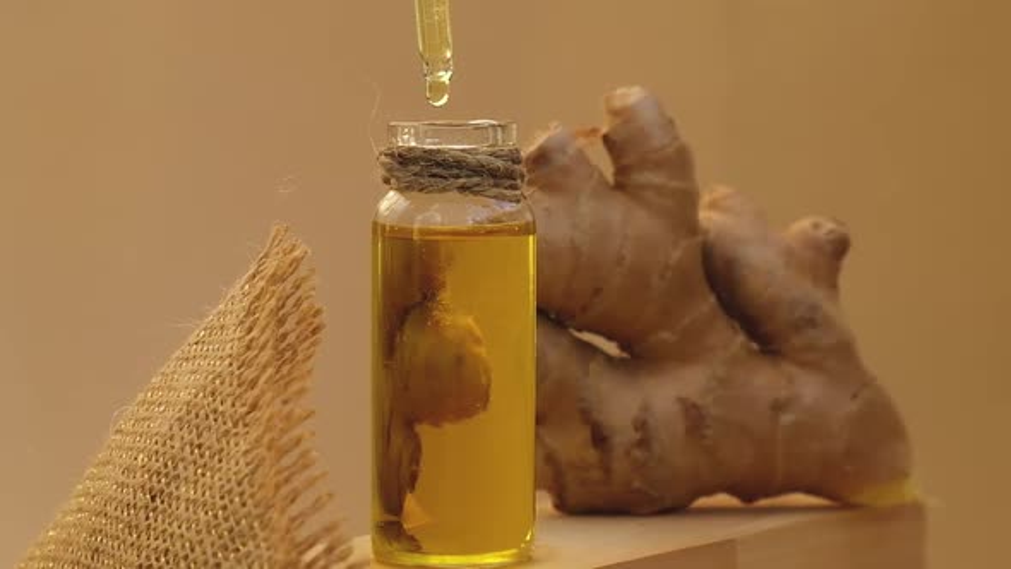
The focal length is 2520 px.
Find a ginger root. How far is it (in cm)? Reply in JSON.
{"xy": [693, 338], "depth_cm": 54.7}
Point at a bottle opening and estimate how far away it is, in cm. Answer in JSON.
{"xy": [453, 134], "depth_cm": 47.1}
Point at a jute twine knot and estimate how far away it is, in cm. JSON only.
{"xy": [454, 170], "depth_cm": 46.8}
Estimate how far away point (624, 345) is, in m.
0.549
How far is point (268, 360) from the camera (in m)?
0.452
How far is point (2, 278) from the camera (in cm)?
62.2
